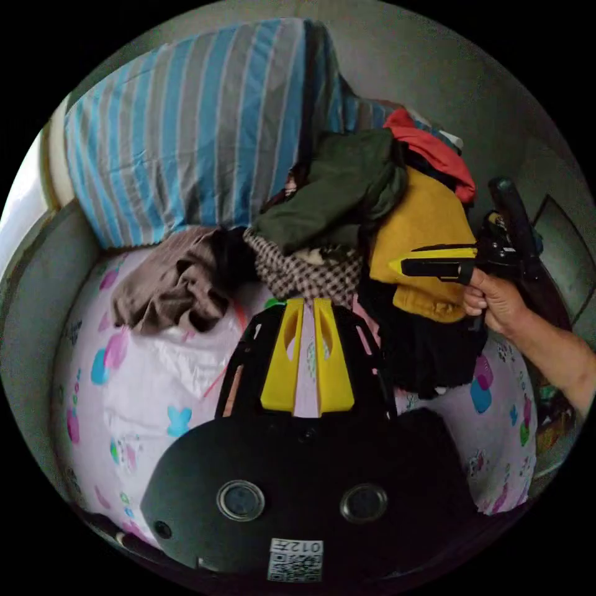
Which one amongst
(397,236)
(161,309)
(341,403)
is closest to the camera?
(341,403)

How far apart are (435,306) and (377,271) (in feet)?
0.413

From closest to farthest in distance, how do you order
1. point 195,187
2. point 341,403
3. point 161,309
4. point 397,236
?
point 341,403, point 397,236, point 161,309, point 195,187

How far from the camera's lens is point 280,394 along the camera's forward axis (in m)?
0.064

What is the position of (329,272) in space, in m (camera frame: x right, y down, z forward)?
(0.058, -0.068, 0.368)

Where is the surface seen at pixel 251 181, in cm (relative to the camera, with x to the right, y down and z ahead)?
(-18.0, -43.0, 51.2)

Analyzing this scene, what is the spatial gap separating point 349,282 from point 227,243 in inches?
14.27

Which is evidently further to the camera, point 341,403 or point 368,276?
point 368,276

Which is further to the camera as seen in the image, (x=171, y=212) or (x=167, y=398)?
(x=171, y=212)

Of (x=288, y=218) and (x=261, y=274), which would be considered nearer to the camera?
(x=288, y=218)

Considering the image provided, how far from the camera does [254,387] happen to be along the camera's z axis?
2.61 inches

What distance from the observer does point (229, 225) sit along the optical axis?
624mm

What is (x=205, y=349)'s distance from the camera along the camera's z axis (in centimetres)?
36.0

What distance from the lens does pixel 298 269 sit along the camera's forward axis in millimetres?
387

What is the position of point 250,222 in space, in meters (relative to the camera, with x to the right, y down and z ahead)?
(-0.204, -0.320, 0.630)

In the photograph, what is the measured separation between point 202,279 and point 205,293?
0.037 m

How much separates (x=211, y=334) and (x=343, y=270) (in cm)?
34.3

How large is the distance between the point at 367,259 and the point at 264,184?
1.514 ft

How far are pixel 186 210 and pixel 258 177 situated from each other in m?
0.302

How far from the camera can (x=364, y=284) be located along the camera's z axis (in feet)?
1.189

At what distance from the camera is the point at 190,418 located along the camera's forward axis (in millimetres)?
267

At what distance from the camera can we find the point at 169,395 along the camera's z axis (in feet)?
0.937

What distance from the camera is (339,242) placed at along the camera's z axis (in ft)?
1.151
